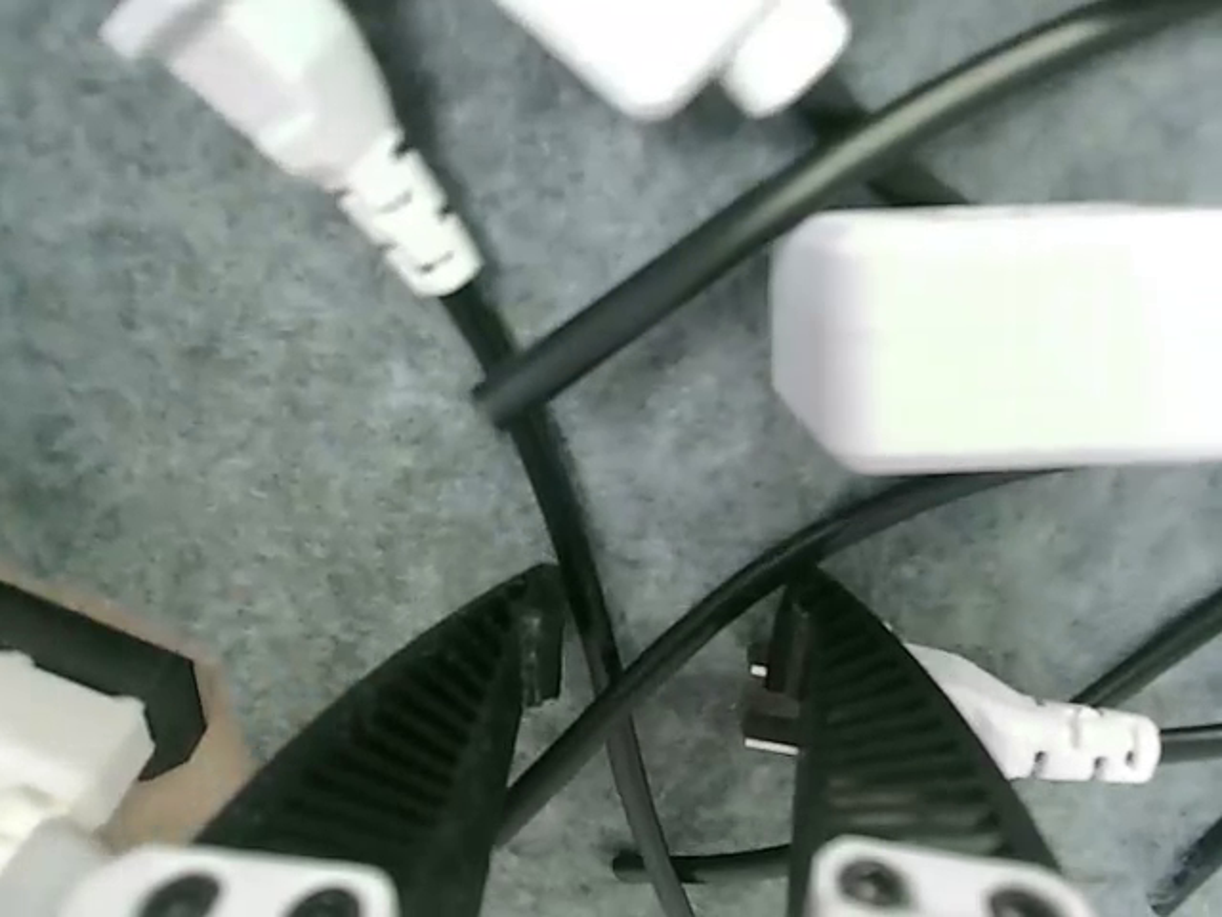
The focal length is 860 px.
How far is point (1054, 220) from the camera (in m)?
0.071
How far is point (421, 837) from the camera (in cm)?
8.1
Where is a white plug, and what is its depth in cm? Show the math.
Position in the image: (287, 67)
Edge pixels: (279, 163), (368, 51)
Apparent span = sqrt((368 - 279)^2 + (163 - 51)^2) = 143 px
Actual span ≈ 1.4 cm
Depth = focal length * actual span / apparent span = 860 * 1.4 / 143 = 8.4 cm
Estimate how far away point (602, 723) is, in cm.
12.4
